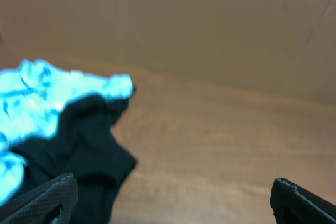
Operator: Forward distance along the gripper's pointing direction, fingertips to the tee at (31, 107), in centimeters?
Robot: 20.6 centimeters
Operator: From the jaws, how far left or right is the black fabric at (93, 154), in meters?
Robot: 0.112 meters left
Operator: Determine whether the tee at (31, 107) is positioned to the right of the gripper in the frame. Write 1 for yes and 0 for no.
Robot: 0
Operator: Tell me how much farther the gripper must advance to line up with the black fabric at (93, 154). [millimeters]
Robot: 155 millimeters
